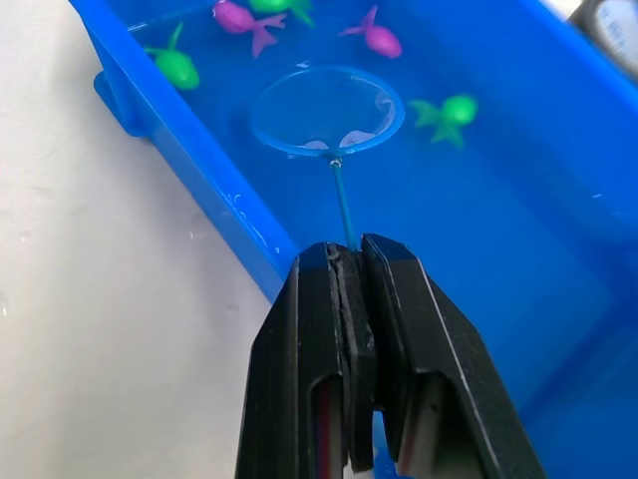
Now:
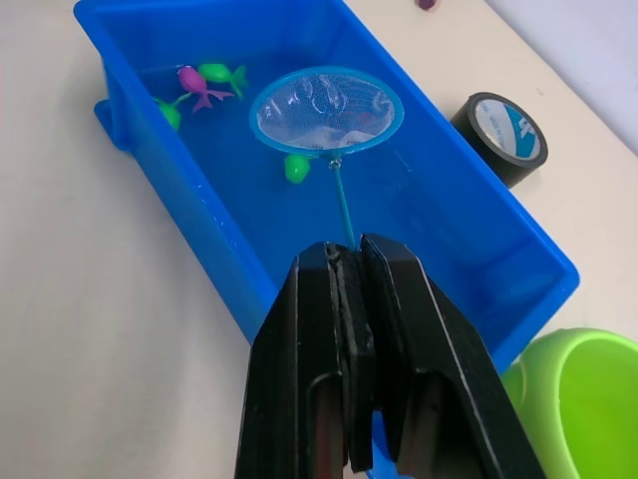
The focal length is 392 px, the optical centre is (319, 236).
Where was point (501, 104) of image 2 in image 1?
[629, 4]
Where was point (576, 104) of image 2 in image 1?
out of view
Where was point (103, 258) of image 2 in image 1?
[128, 283]
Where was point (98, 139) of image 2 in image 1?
[104, 123]
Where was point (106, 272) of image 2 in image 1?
[133, 301]
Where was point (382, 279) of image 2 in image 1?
on the gripper
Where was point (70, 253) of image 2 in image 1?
[87, 281]
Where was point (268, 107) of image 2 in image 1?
moved
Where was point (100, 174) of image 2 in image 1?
[112, 170]
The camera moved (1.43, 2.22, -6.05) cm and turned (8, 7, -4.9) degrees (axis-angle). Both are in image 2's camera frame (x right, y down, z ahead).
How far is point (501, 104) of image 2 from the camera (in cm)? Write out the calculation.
Match in image 1: (629, 4)
Lens distortion: small
Corrected for the turn = (629, 4) rotated by (-8, -7, 4.9) degrees = (556, 109)
Parallax in x = 556 - 501 = 55 px
Pixels from centre = 556 - 319 = 237 px
Depth = (focal length × move right - pixels from centre × move ahead) / parallax = (392 × 1.43 - 237 × (-6.05)) / 55 = (560.56 - (-1433.85)) / 55 = 1994.41 / 55 = 36.3 cm
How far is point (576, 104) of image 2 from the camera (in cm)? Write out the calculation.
Match in image 1: out of view, so can't triangulate
Depth by eye ≈ 51.3 cm
